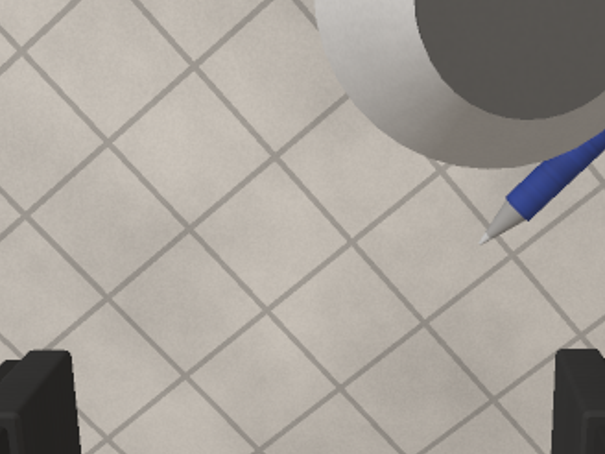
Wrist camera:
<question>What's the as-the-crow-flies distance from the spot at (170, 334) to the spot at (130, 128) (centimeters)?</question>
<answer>6.3</answer>
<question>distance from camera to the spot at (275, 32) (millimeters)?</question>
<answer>242</answer>
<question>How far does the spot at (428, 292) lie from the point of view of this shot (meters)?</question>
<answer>0.261</answer>
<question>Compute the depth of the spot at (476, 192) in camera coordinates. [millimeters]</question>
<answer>250</answer>
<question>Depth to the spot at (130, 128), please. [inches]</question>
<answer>10.0</answer>
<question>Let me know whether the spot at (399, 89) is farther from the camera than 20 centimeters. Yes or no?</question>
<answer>No.</answer>
